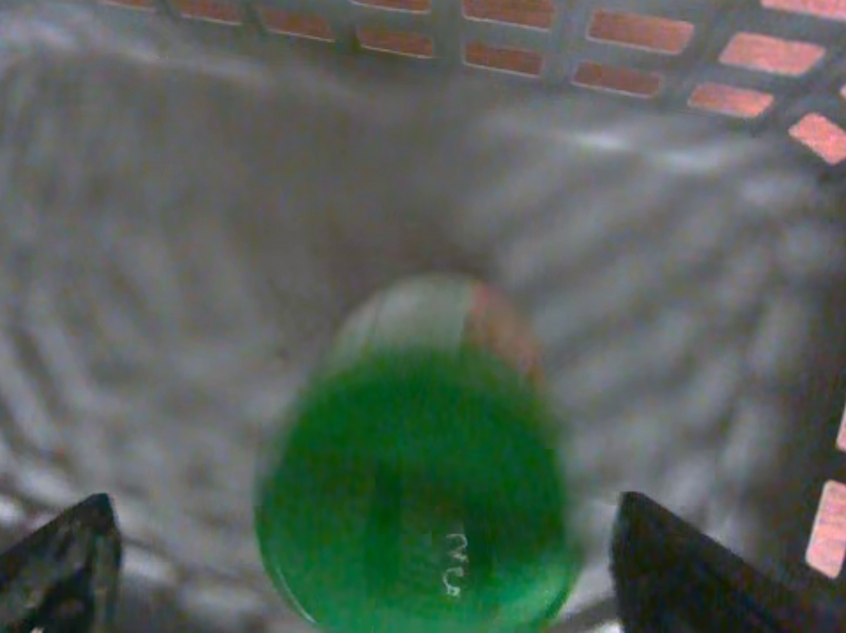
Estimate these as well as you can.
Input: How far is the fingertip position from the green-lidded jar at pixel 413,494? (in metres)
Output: 0.010
